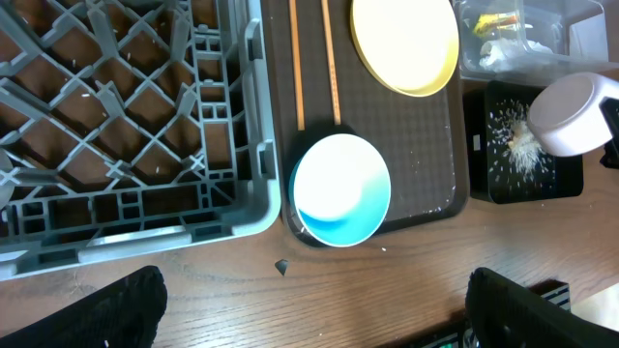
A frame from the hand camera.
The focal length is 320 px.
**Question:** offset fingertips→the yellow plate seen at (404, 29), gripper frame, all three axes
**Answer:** right 5.1 inches, up 2.4 inches, forward 16.1 inches

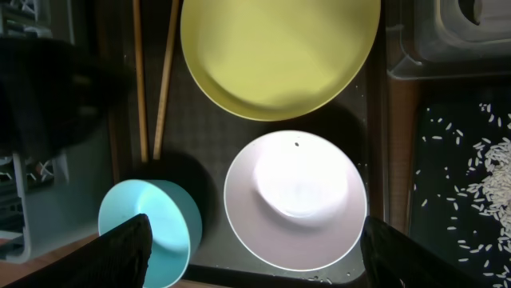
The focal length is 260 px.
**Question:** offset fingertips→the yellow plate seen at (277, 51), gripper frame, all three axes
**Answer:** right 0.9 inches, up 1.9 inches, forward 7.7 inches

